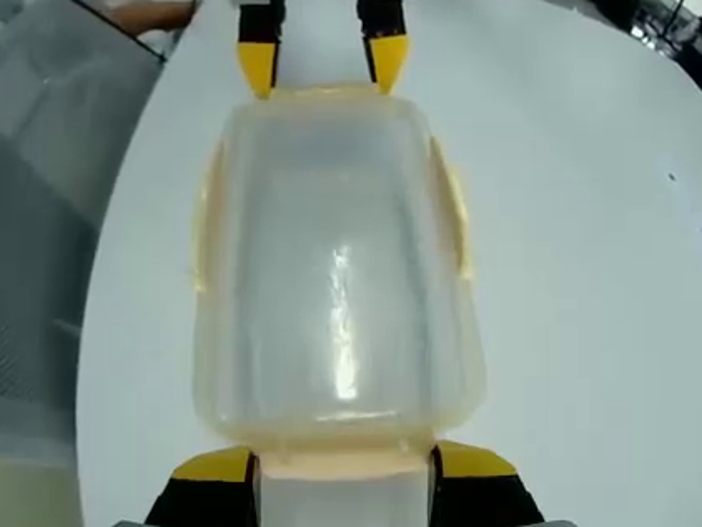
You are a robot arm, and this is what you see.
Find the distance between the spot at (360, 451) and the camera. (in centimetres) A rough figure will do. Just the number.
11
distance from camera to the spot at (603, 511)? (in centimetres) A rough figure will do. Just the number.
15
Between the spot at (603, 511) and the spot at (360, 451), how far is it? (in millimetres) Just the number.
201
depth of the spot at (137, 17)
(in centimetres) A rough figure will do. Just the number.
49
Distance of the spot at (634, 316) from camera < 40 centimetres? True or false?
True
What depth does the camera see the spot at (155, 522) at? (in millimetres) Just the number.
54
